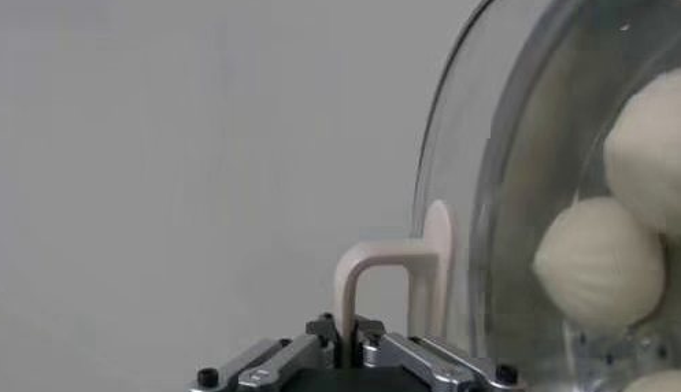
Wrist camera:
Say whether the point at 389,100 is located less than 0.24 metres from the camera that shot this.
no
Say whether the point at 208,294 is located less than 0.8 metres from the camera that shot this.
yes
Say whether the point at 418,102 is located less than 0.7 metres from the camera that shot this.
yes
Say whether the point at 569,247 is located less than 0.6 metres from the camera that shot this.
yes
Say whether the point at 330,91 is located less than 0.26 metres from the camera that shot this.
no
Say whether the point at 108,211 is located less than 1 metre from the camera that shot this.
yes
